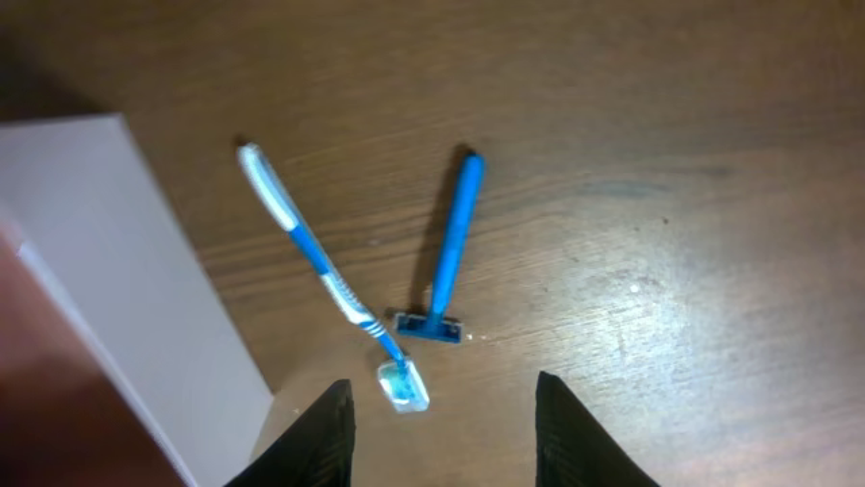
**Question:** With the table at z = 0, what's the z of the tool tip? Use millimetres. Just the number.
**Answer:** 165

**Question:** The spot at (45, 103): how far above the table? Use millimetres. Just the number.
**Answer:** 0

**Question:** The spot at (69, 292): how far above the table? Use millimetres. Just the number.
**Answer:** 86

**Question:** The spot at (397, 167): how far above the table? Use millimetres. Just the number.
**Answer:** 0

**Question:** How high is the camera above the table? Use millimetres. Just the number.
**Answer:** 243

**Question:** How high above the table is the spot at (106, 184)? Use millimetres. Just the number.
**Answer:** 35

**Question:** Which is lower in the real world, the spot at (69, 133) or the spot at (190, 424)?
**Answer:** spot at (69, 133)

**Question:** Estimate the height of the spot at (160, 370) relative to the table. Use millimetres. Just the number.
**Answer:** 68

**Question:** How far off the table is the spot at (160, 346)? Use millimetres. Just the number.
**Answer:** 60

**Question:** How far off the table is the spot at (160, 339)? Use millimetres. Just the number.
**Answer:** 58

